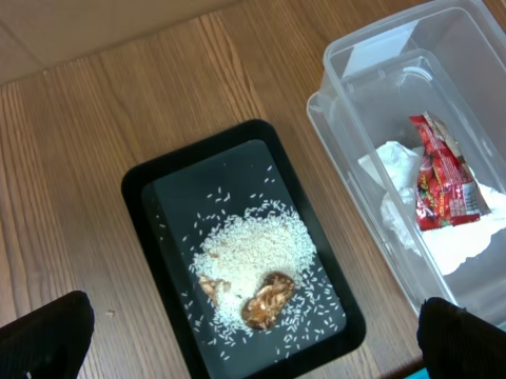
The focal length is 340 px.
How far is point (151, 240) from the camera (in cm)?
40.2
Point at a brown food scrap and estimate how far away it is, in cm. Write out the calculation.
Pixel: (261, 310)
Edges: (251, 326), (286, 275)
Apparent span = √((286 - 251)² + (326 - 275)²) = 62 px
Real span ≈ 6.9 cm
Depth = focal length × real span / apparent span = 340 × 6.9 / 62 = 37.8 cm
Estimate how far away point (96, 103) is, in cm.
43.8
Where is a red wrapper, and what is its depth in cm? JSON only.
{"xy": [449, 200], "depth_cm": 35.9}
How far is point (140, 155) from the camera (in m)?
0.425
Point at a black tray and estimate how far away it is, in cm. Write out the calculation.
Pixel: (229, 162)
Edges: (160, 293), (320, 229)
Apparent span = √((320 - 160)² + (293 - 229)²) = 172 px
Real span ≈ 20.0 cm
Depth = focal length × real span / apparent span = 340 × 20.0 / 172 = 39.5 cm
